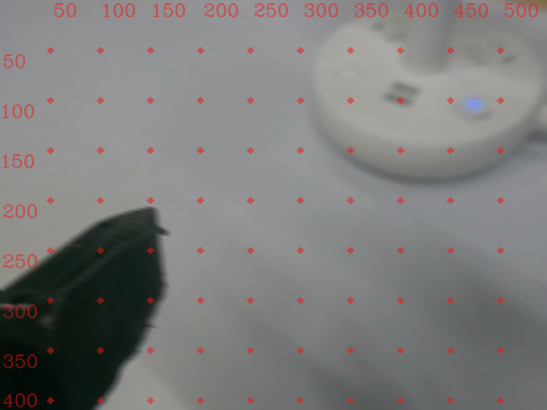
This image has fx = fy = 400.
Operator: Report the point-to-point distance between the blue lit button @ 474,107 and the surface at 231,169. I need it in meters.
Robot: 0.122
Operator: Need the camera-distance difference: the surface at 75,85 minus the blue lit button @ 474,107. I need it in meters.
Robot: 0.105
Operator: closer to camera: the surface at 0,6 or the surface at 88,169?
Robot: surface at 88,169
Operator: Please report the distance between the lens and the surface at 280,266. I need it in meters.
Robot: 0.173
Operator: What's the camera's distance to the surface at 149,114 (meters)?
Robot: 0.247
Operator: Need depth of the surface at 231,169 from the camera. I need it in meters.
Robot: 0.211
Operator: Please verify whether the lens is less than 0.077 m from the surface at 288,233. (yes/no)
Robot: No
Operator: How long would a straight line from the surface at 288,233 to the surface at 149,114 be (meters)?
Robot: 0.124
